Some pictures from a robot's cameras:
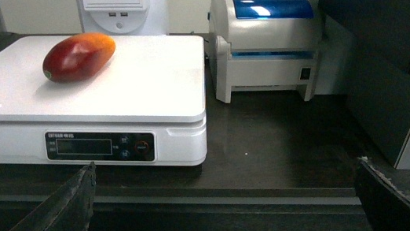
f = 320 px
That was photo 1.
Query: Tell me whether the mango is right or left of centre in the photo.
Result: left
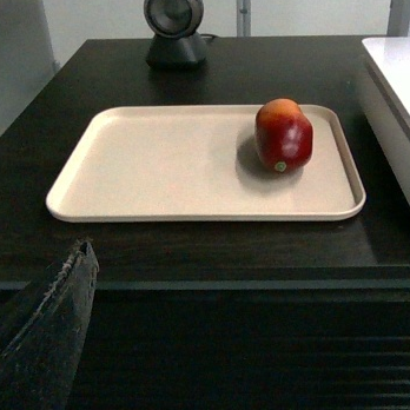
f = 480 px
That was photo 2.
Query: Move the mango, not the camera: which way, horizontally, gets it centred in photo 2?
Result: left
